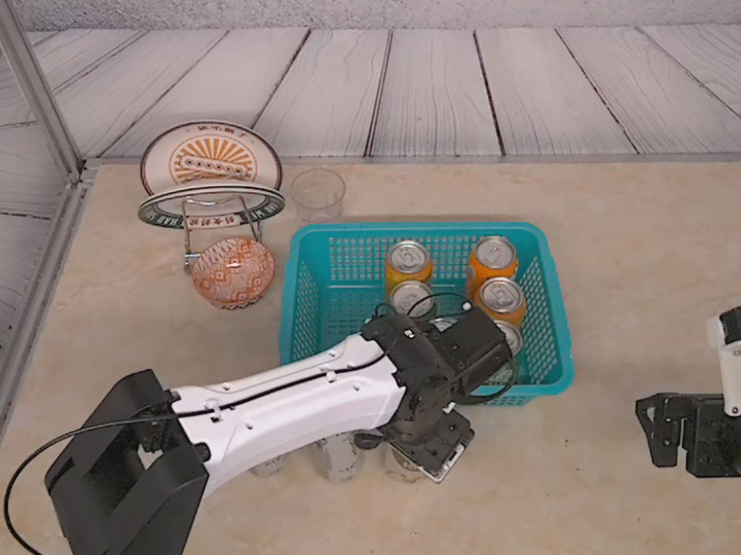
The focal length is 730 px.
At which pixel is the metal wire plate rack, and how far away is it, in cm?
(184, 213), 102.1 cm
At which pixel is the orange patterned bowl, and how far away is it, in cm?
(233, 274), 107.5 cm
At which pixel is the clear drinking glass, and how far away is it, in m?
(318, 192), 1.135 m
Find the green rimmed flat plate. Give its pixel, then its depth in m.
(198, 206), 1.009 m
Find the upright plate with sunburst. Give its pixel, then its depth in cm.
(195, 152), 103.1 cm
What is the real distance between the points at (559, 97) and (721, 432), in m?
0.658
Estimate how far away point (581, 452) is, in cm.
90.9
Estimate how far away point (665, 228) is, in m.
1.155
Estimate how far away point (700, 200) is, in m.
1.187
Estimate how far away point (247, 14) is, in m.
1.061
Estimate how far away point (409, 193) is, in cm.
120.0
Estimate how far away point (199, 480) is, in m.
0.441
